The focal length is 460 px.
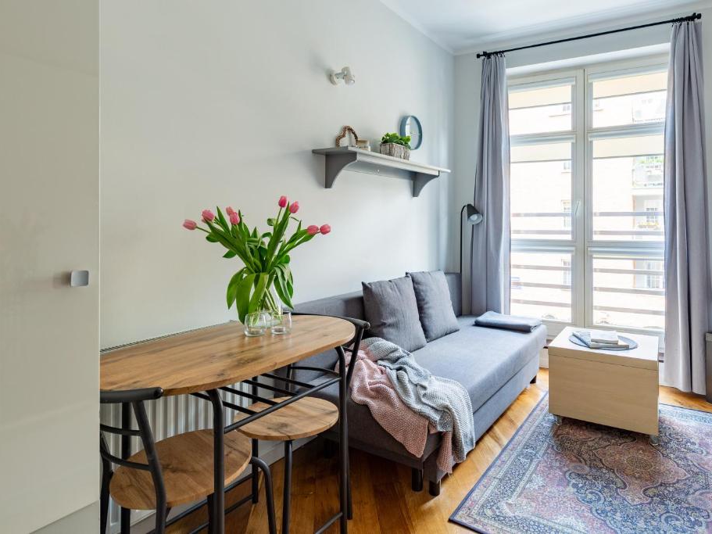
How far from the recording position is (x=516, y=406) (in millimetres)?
3149

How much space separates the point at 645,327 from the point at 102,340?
3791 millimetres

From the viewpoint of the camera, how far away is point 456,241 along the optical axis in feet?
14.3

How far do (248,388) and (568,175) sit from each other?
10.6ft

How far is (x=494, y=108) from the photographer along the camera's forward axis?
400cm

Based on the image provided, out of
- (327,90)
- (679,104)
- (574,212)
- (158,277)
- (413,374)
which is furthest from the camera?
(574,212)

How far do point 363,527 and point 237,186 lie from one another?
1.59 metres

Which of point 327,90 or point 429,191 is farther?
point 429,191

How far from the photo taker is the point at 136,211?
182cm

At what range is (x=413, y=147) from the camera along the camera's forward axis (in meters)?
3.64

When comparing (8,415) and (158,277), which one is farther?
(158,277)

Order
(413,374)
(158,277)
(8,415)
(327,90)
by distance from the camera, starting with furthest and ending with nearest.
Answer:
(327,90) → (413,374) → (158,277) → (8,415)

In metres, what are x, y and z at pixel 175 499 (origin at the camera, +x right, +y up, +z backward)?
(-0.46, -0.59, -1.20)

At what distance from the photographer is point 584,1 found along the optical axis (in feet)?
10.9

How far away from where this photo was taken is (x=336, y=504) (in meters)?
2.06

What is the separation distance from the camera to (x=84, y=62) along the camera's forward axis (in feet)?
2.54

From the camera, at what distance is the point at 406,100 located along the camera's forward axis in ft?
11.7

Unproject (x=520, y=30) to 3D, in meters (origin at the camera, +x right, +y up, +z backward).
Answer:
(1.38, 1.97, -3.82)

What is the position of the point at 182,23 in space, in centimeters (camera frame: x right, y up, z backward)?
(-72, 101, -196)

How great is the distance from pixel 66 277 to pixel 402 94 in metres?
3.18

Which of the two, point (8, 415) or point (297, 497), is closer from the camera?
point (8, 415)

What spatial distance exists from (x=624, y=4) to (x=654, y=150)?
1.11m

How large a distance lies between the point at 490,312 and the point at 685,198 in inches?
64.2
